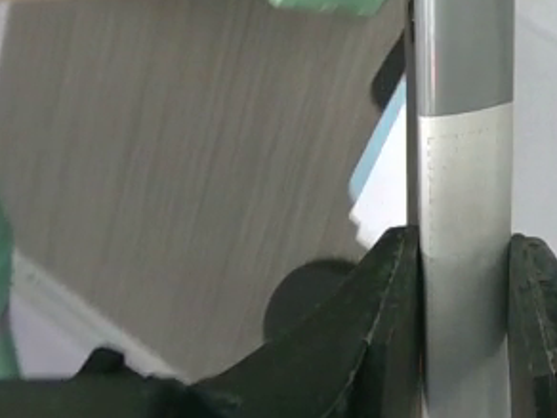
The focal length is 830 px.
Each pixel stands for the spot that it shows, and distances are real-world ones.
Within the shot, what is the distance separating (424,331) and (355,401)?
65 millimetres

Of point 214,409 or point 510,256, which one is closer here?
point 214,409

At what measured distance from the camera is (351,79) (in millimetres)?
515

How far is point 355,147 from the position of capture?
52.2 centimetres

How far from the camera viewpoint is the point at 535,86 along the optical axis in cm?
40.8

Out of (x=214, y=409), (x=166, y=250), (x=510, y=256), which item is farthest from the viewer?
(x=166, y=250)

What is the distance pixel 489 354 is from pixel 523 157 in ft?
0.979

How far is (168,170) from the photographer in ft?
2.085

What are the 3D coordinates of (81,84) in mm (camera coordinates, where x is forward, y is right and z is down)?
(689, -148, -98)

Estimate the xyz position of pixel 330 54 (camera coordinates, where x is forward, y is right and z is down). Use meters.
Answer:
(0.522, 0.034, -0.098)

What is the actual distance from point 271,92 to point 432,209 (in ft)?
1.410

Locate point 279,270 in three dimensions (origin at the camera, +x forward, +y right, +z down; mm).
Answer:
(579, 4, 41)

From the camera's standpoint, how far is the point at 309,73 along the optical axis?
1.757 ft

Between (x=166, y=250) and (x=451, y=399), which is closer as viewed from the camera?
(x=451, y=399)

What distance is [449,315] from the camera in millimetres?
138

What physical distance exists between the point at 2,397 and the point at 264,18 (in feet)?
1.748

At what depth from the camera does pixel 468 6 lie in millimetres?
133

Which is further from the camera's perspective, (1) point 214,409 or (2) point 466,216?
(2) point 466,216

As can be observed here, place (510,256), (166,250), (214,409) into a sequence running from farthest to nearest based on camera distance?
(166,250) → (510,256) → (214,409)

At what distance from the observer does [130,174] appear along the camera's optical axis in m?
0.664

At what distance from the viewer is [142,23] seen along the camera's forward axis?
629 mm

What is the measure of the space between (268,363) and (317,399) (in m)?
0.013
